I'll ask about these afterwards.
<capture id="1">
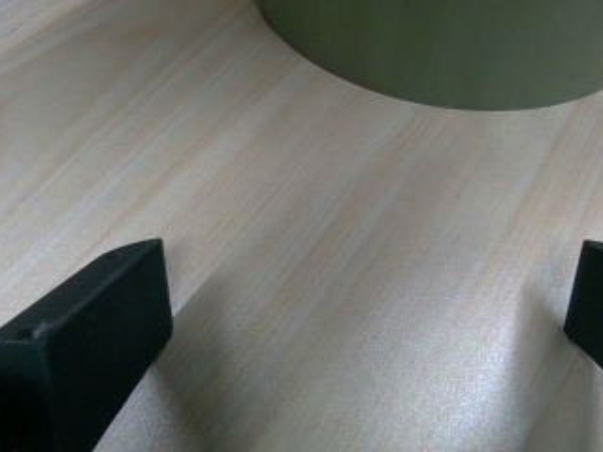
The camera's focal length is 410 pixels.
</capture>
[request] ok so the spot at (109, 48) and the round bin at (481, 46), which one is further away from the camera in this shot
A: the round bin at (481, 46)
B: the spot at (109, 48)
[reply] B
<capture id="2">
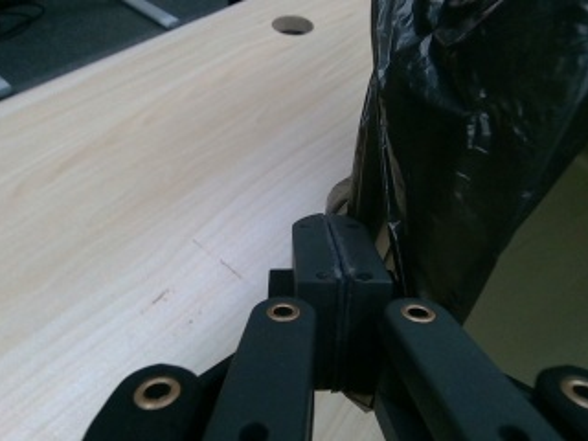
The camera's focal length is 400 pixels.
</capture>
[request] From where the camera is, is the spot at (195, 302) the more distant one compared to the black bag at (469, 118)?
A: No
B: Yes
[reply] B
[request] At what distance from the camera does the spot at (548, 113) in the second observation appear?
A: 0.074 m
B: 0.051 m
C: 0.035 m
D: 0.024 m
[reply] A
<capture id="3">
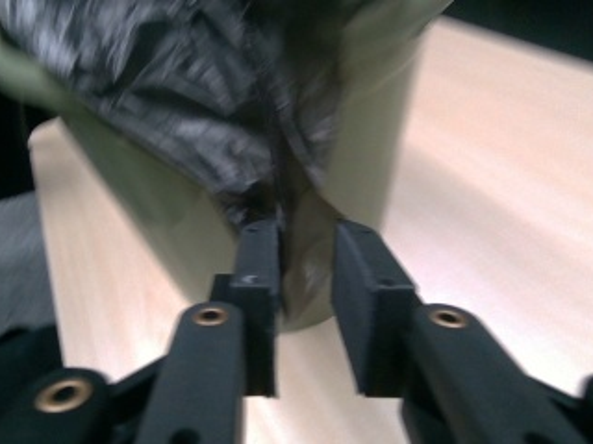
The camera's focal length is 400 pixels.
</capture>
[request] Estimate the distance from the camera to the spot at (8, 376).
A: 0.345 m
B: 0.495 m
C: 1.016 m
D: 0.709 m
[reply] A
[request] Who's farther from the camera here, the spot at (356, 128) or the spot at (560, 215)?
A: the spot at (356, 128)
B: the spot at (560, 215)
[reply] B
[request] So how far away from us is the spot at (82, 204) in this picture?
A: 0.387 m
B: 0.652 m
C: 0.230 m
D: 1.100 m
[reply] A
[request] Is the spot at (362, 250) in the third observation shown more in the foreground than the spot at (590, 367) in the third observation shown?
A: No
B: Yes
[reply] B
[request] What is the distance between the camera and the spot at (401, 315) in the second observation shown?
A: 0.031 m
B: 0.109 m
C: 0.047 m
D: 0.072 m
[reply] D
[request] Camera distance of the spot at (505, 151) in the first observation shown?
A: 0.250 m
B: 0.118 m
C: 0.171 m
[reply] B
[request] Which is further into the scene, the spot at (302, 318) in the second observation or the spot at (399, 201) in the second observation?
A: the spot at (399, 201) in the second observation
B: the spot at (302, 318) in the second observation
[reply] A
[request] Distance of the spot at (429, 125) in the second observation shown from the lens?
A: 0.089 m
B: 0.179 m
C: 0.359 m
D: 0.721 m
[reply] A
